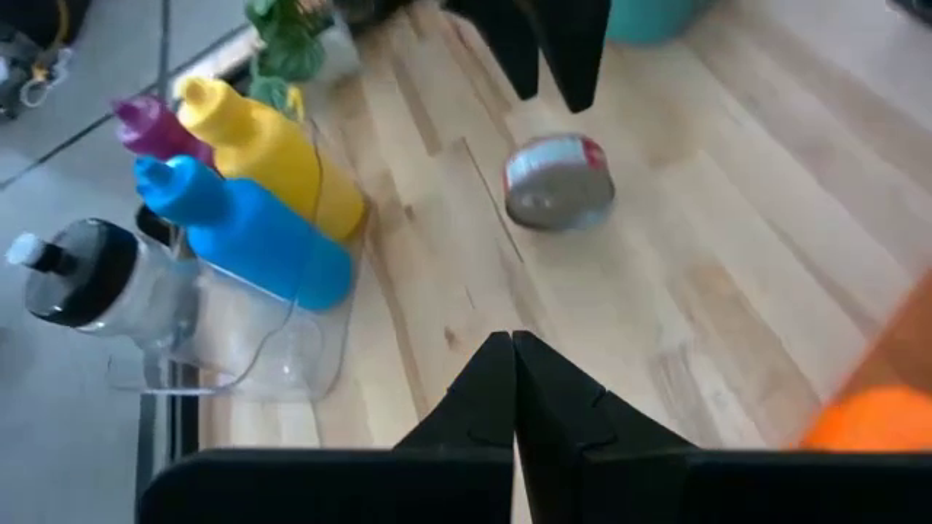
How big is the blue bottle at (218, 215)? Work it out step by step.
Physical size ≈ 19.7 cm
Edges: (135, 174), (352, 282)
Apparent size = √((352 - 135)² + (282 - 174)²) = 242 px
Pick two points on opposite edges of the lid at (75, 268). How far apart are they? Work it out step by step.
Physical size ≈ 5.8 cm
Edges: (67, 229), (87, 322)
Apparent size = √((87 - 67)² + (322 - 229)²) = 95 px
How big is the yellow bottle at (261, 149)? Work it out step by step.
Physical size ≈ 18.2 cm
Edges: (182, 104), (363, 208)
Apparent size = √((363 - 182)² + (208 - 104)²) = 209 px
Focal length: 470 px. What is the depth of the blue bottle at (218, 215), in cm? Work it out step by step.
Depth = focal length × physical size / apparent size = 470 × 19.7 / 242 = 38.3 cm
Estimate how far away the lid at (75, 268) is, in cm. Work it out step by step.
Depth = focal length × physical size / apparent size = 470 × 5.8 / 95 = 28.7 cm
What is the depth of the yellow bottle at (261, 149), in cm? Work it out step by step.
Depth = focal length × physical size / apparent size = 470 × 18.2 / 209 = 40.9 cm
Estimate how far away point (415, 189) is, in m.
0.486
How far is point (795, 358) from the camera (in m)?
0.304
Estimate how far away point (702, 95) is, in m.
0.407
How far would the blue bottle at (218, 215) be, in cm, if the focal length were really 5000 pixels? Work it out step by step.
Depth = focal length × physical size / apparent size = 5000 × 19.7 / 242 = 407.0 cm
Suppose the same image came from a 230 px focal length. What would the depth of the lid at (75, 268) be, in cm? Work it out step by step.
Depth = focal length × physical size / apparent size = 230 × 5.8 / 95 = 14.0 cm
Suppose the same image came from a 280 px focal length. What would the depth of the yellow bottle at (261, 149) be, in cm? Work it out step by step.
Depth = focal length × physical size / apparent size = 280 × 18.2 / 209 = 24.4 cm
